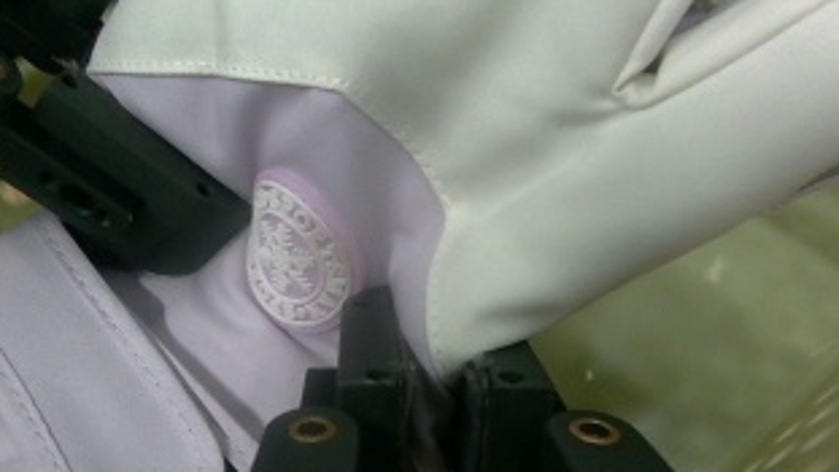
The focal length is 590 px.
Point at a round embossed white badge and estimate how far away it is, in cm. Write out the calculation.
Position in the image: (298, 257)
Endpoints: (246, 251), (348, 262)
Span in the image = sqrt((348 - 246)^2 + (262 - 251)^2) = 103 px
Physical span ≈ 1.9 cm
Depth = focal length * physical span / span in the image = 590 * 1.9 / 103 = 10.9 cm
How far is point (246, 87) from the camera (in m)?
0.087
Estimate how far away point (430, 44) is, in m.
0.077
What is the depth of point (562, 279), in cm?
8.6
